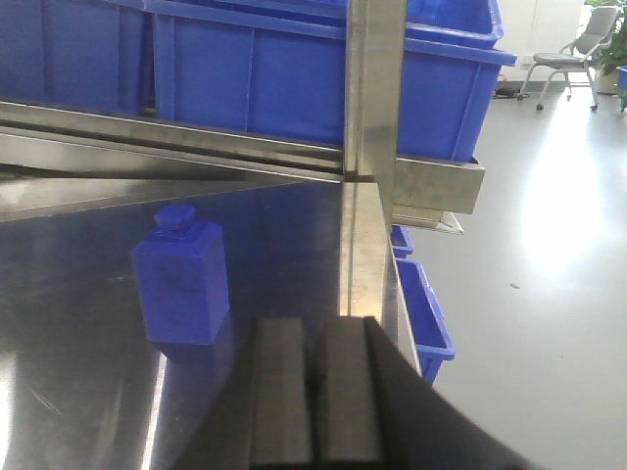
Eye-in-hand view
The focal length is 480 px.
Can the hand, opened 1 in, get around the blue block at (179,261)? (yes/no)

No

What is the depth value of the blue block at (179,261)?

Maybe 29.3 cm.

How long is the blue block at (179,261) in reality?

It's 9.2 cm long.

